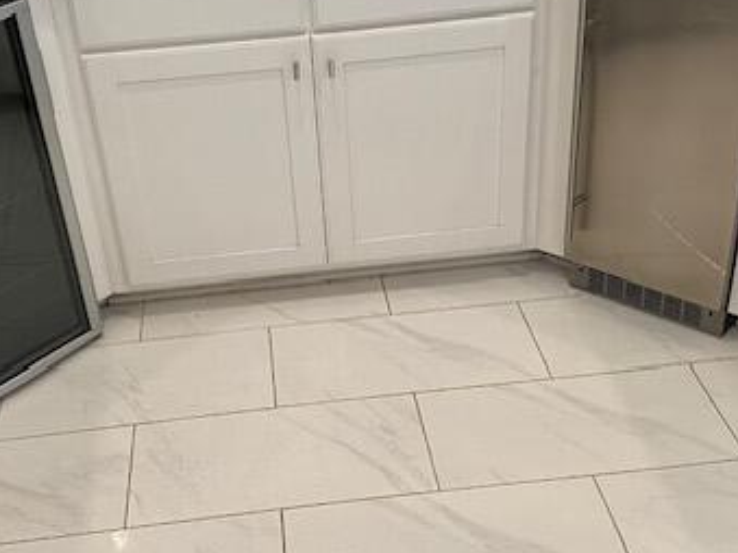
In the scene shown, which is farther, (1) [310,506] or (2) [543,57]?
(2) [543,57]

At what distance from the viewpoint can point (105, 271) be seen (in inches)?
95.2

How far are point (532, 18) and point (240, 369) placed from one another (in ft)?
3.38

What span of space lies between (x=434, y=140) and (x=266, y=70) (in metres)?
0.43

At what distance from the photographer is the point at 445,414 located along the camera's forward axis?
2.15m

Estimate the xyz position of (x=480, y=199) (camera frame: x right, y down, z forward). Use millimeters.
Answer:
(270, -189, 2472)

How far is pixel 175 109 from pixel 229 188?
23 centimetres

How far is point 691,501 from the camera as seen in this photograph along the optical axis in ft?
6.27

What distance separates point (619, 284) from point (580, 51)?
579 millimetres

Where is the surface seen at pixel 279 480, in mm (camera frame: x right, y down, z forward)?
(-178, 405, 1997)

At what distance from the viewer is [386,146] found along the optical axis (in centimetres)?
237

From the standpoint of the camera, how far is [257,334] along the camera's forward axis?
2.44m

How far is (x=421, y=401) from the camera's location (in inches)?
86.3

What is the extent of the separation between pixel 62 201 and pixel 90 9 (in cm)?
42

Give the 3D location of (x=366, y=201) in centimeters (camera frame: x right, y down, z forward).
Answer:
(-1, -18, 243)

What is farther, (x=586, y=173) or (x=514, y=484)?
(x=586, y=173)

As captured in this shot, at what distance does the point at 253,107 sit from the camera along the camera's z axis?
2.26 meters

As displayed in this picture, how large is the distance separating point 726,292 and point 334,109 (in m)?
0.96

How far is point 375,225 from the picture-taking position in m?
2.47

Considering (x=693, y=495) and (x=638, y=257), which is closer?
(x=693, y=495)

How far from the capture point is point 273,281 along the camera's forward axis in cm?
260
